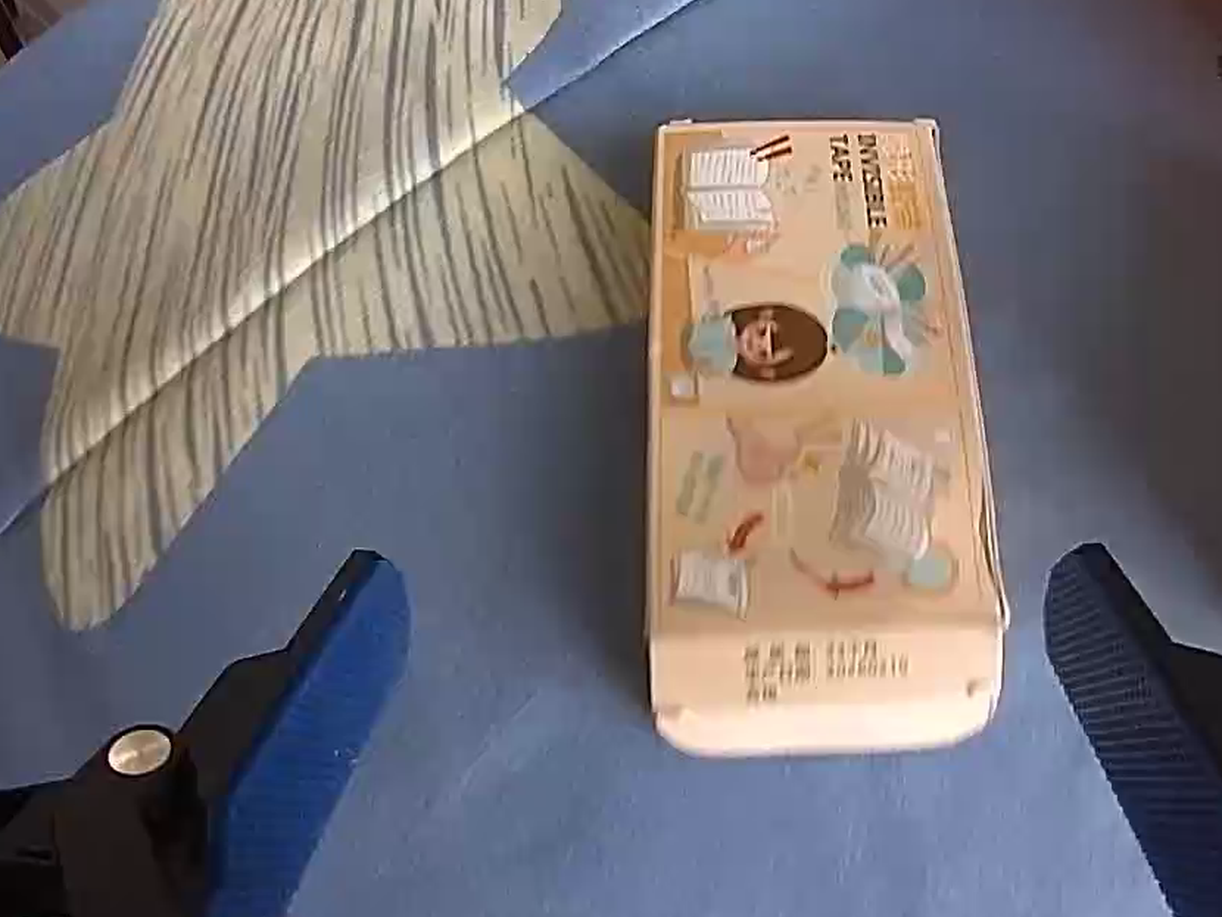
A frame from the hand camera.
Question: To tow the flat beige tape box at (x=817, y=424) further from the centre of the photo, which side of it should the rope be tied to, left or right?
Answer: right

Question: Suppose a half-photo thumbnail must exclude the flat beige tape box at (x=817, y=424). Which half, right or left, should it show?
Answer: left

